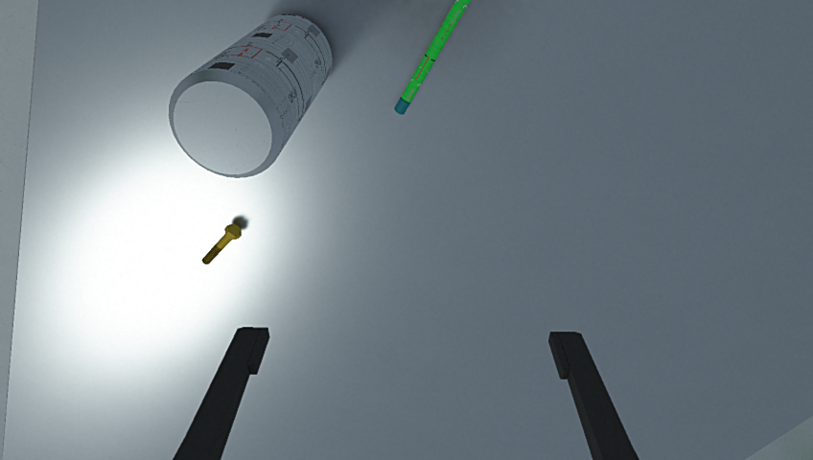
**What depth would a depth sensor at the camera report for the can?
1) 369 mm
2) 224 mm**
2

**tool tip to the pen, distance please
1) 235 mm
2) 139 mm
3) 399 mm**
1

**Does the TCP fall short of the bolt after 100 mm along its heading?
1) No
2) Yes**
2

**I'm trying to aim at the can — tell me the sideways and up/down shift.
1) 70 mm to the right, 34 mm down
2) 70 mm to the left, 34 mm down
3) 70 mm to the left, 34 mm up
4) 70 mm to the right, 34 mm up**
3

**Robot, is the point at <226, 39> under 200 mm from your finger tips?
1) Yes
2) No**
2

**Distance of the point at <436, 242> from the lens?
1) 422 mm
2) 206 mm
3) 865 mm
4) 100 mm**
1

